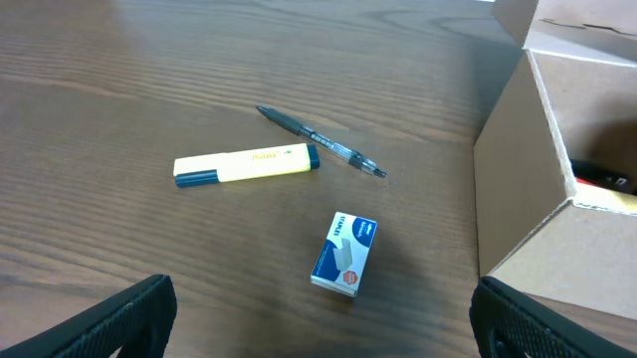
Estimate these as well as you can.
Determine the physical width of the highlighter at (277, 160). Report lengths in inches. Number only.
0.9
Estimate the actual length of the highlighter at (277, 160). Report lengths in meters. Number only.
0.116
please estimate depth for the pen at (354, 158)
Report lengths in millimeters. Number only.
279
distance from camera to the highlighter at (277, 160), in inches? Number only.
10.5
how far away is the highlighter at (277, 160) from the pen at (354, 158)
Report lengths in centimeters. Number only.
6.6
